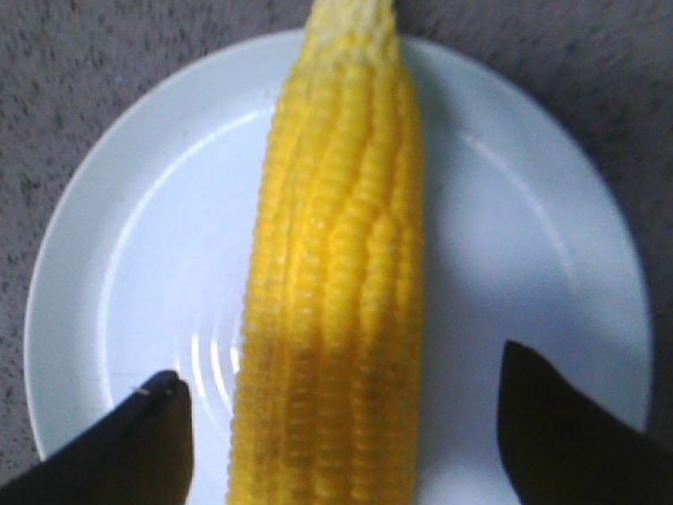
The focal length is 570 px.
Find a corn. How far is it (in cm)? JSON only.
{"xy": [326, 421], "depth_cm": 12.6}
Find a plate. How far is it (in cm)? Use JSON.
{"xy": [139, 276], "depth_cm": 19.2}
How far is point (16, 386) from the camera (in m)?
0.20
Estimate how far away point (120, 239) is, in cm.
19.2
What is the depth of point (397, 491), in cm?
13.3
